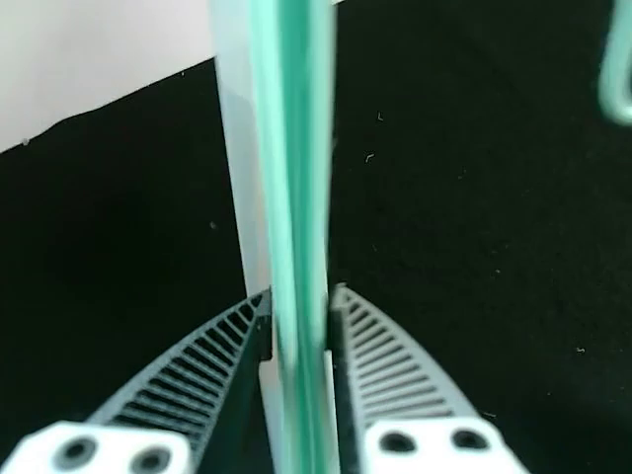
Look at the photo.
Query: What's the distance to the spot at (363,422) from the camera position? Use centimetres. Roughly is fine.
Result: 8cm from the camera.
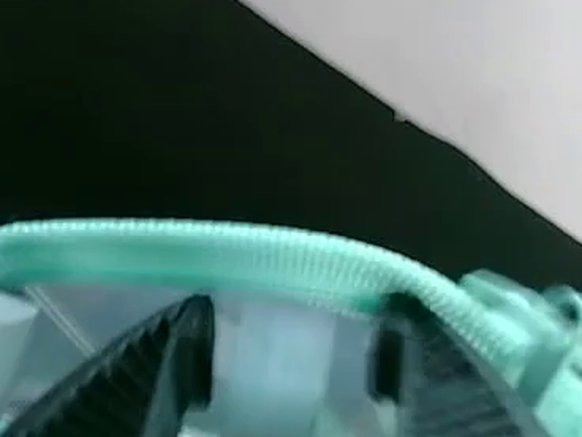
Query: What's the distance to the spot at (318,168) from the camera position? Use centimetres. Roughly is fine.
Result: 42cm from the camera.
